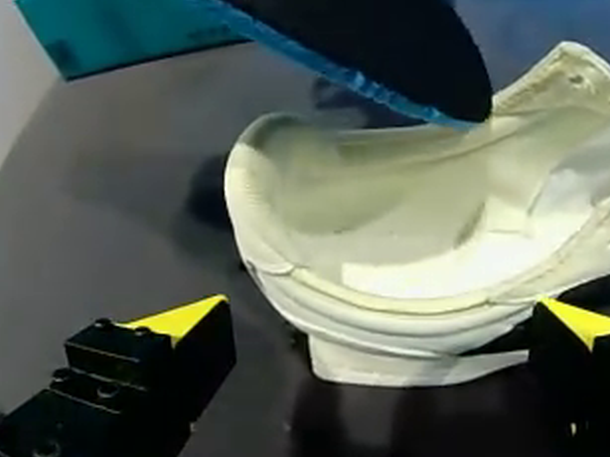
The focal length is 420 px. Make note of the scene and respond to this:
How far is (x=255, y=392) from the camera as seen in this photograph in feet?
0.678

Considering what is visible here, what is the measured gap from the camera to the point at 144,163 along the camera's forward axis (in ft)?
1.078

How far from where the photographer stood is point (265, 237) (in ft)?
0.404

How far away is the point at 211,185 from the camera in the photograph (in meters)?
0.290

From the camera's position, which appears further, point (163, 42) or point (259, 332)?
point (163, 42)

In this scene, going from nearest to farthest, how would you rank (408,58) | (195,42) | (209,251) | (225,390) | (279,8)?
(279,8), (408,58), (225,390), (209,251), (195,42)

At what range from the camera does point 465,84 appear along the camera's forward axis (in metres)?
0.112

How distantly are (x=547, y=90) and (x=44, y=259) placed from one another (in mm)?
369

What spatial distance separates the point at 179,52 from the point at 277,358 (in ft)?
1.107

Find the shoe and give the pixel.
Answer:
(551, 233)

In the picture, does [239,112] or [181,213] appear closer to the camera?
[181,213]

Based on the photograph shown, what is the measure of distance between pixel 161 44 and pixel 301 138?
1.144 feet

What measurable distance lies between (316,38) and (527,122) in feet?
0.289

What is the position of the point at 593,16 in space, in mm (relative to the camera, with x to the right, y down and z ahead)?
(242, -173, 260)

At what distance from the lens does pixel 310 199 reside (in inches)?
5.58

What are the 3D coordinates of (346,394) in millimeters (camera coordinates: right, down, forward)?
(17, 81, 192)

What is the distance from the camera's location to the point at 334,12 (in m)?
0.087

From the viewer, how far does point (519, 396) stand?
0.163 metres
